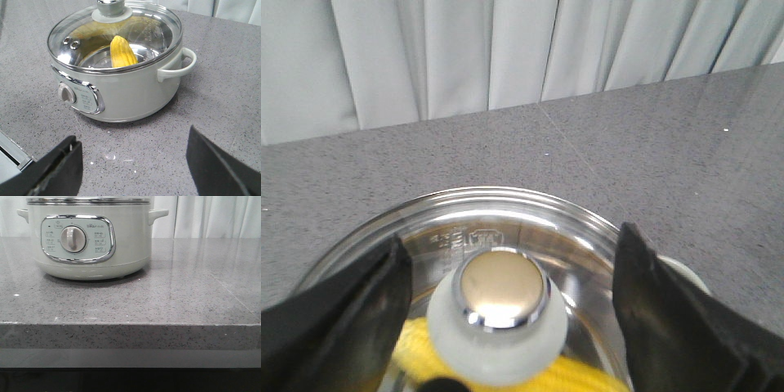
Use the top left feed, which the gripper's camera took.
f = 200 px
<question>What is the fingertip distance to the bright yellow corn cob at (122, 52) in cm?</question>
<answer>The separation between the fingertips and the bright yellow corn cob at (122, 52) measures 29.3 centimeters.</answer>
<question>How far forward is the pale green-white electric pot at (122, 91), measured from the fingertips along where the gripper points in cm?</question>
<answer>Along where the gripper points, the separation between its tips and the pale green-white electric pot at (122, 91) is 18.8 centimeters.</answer>
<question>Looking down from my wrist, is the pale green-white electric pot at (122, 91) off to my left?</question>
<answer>Yes.</answer>
